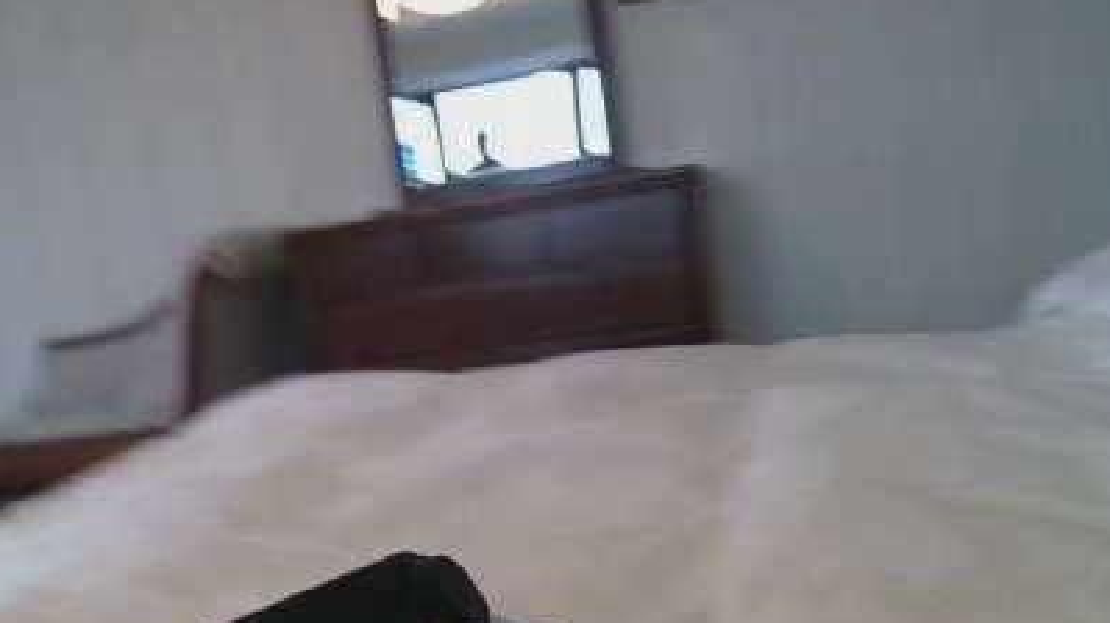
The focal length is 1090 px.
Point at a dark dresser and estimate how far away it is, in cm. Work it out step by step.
Position in the image: (510, 276)
Edges: (303, 295), (701, 251)
Apparent span = √((701 - 303)² + (295 - 251)²) = 400 px
Real span ≈ 109.1 cm
Depth = focal length · real span / apparent span = 1090 · 109.1 / 400 = 297.3 cm
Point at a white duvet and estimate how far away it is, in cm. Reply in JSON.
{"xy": [1030, 549], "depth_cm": 48.4}
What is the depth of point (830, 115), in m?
3.027
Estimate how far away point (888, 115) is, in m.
2.984
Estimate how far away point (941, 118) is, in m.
2.949
